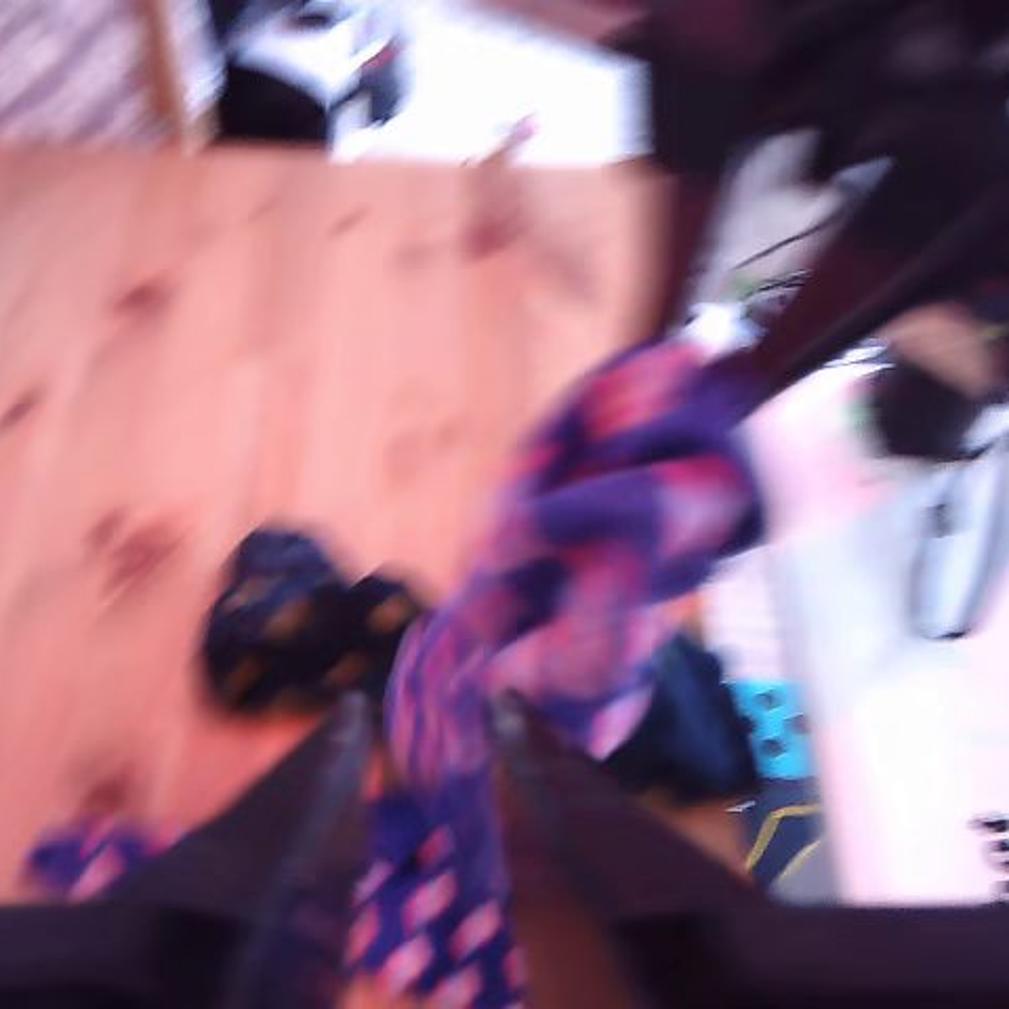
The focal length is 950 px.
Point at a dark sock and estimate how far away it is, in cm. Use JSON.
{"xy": [299, 610], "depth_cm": 45.6}
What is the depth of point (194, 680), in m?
0.480
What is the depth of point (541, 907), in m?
0.103
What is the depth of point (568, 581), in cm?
15.6
